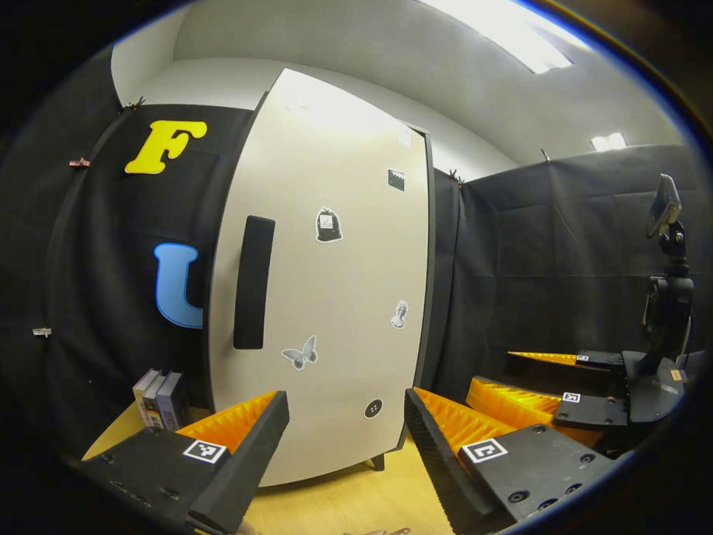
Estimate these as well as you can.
measured depth of the spot at pixel (463, 159): 1623 mm
farthest of the spot at pixel (504, 335) and the spot at pixel (228, 422): the spot at pixel (504, 335)
camera range to the spot at pixel (207, 431): 71 mm
camera range to the spot at pixel (424, 210): 458 mm
depth to the spot at pixel (199, 276): 705 mm
depth reading for the spot at pixel (420, 252): 442 mm
3D distance between the spot at pixel (504, 335) and the spot at pixel (420, 252): 963 mm
Euclidean the spot at pixel (463, 159)–the spot at pixel (199, 276): 1897 mm
